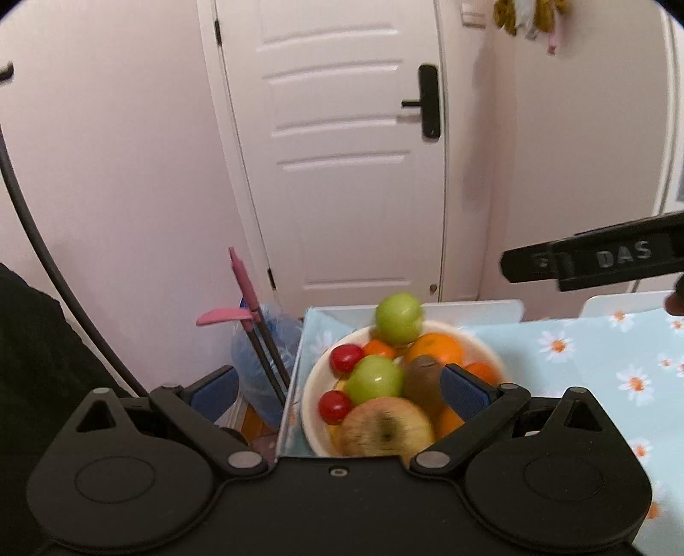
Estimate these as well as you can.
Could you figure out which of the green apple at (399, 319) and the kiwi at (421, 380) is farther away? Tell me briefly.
I think the green apple.
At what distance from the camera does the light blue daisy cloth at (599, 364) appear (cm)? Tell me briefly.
Estimated at 29.9 cm.
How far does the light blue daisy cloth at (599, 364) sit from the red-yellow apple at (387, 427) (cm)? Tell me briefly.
Roughly 30.5 cm.
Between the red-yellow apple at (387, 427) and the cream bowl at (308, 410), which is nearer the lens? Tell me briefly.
The red-yellow apple, by the look of it.
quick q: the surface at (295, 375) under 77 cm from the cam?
yes
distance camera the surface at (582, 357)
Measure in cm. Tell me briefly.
The surface at (582, 357) sits about 31.3 cm away.
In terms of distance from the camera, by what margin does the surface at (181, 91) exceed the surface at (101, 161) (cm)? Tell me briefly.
About 25.7 cm.
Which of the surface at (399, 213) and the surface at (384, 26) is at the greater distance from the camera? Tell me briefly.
The surface at (399, 213) is the farther one.
